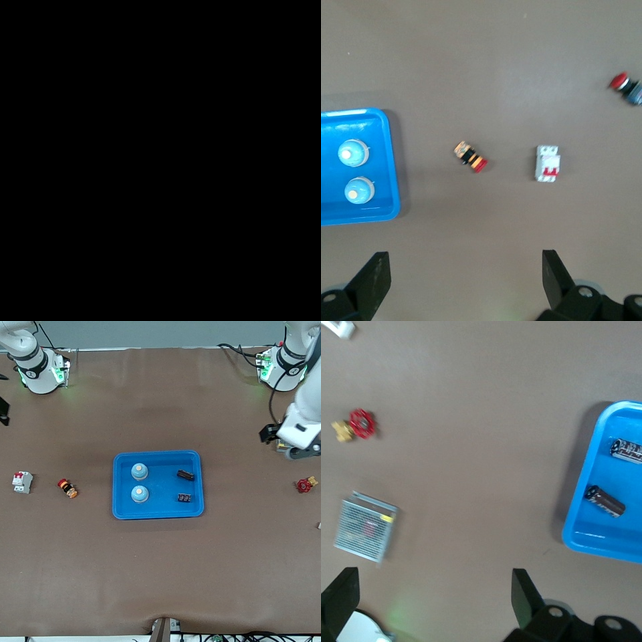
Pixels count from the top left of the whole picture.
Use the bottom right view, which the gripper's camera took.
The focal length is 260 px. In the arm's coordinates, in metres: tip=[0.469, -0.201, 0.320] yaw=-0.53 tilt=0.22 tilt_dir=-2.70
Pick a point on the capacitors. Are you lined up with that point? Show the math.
Capacitors: pixel (604, 501)
Going straight down, the gripper lands at: (468, 469)
Offset right in the picture: about 0.232 m
Offset up in the picture: about -0.046 m
Picture right, in the arm's axes = (cos(yaw), sin(yaw)) = (cos(-0.53), sin(-0.53)) = (0.863, -0.506)
Picture up, in the arm's axes = (-sin(yaw), cos(yaw)) = (0.506, 0.863)
Move = offset right * picture right + offset up * picture up = 0.232 * (0.863, -0.506) + (-0.046) * (0.506, 0.863) = (0.177, -0.157) m
Goal = tip + move = (0.469, -0.201) + (0.177, -0.157) = (0.646, -0.358) m
Distance to move = sqrt(0.177^2 + (-0.157)^2) = 0.237 m
Lined up (within 0.02 m)? 0.237 >= 0.02, so no
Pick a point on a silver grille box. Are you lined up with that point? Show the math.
Silver grille box: pixel (366, 528)
Going straight down, the gripper lands at: (468, 469)
Offset right in the picture: about -0.196 m
Offset up in the picture: about -0.110 m
Picture right, in the arm's axes = (cos(yaw), sin(yaw)) = (cos(-0.53), sin(-0.53)) = (0.863, -0.506)
Picture up, in the arm's axes = (-sin(yaw), cos(yaw)) = (0.506, 0.863)
Move = offset right * picture right + offset up * picture up = -0.196 * (0.863, -0.506) + (-0.110) * (0.506, 0.863) = (-0.225, 0.004) m
Goal = tip + move = (0.469, -0.201) + (-0.225, 0.004) = (0.244, -0.197) m
Distance to move = sqrt((-0.225)^2 + 0.004^2) = 0.225 m
Lined up (within 0.02 m)? 0.225 >= 0.02, so no
